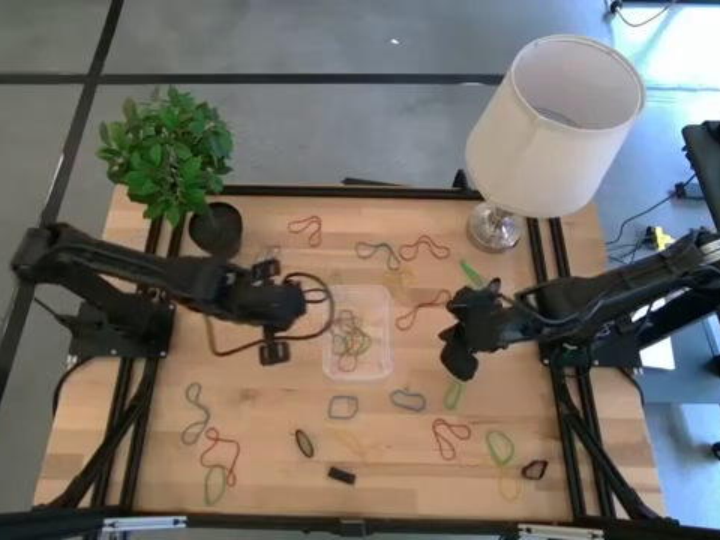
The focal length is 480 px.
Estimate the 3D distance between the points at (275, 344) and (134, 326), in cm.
29.5
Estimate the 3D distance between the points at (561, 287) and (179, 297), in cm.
54.9
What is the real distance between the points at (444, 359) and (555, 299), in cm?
20.0
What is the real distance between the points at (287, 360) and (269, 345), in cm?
3.9
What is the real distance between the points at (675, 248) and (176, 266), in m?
0.71
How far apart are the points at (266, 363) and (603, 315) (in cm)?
61.5
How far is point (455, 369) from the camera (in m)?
0.79
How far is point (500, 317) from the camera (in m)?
0.69
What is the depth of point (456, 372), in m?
0.79
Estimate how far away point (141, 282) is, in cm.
67.4
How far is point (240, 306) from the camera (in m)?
0.70
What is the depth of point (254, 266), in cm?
84.9
